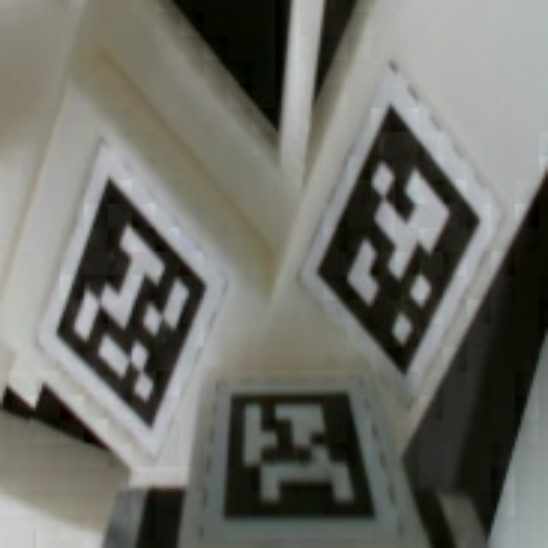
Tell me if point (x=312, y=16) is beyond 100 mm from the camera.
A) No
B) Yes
A
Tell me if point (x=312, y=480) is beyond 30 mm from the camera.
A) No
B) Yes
B
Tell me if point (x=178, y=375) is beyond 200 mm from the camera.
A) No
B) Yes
A
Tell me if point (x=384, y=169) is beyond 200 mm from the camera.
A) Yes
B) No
B
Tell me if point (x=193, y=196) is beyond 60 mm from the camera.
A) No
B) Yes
B
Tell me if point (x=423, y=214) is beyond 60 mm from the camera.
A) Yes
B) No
A
